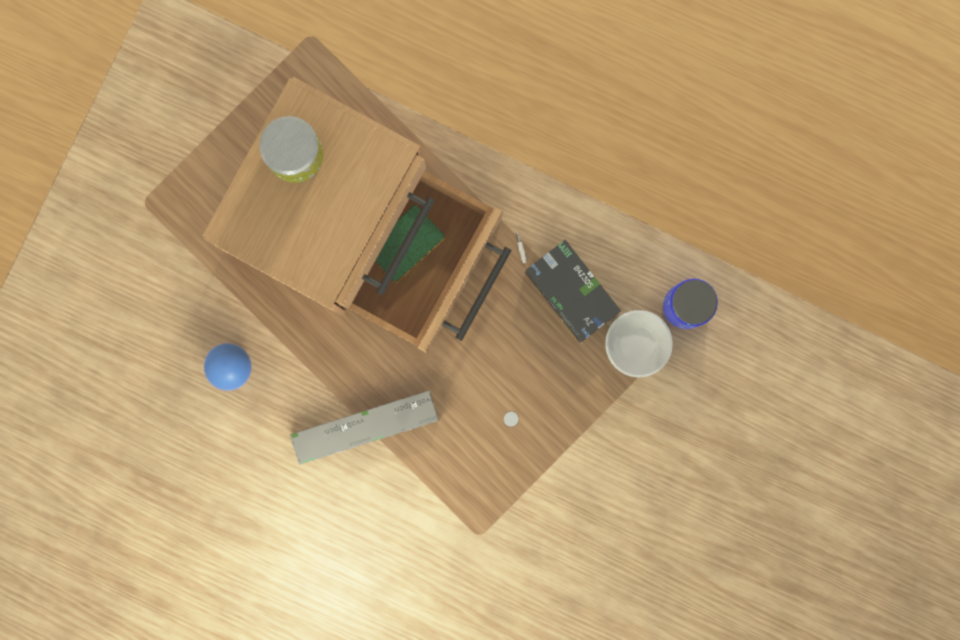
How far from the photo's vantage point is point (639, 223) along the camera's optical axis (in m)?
3.21

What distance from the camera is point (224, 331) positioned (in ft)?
10.53

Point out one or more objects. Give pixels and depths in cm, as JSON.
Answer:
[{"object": "box", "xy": [572, 291], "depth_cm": 313.9}, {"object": "sponge", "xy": [417, 247], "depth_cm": 316.2}]

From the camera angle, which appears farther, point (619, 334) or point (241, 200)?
point (619, 334)

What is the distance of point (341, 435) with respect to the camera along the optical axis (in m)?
3.17

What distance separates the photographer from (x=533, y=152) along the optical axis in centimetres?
387.2

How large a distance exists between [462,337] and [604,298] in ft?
0.67

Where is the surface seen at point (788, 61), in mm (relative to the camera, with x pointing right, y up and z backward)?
(528, 442, -3878)

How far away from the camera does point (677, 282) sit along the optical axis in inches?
126.45

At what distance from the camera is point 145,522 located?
10.496 feet

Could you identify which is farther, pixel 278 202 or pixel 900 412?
pixel 900 412

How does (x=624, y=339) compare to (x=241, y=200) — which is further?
(x=624, y=339)

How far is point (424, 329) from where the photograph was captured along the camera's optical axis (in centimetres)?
310.3

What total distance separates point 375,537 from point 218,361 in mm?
334

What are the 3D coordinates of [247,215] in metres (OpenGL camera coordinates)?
(-0.302, 0.136, -2.946)

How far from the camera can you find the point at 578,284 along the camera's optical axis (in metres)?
3.14

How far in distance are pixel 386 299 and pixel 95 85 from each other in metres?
0.93

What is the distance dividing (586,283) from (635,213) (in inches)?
29.55
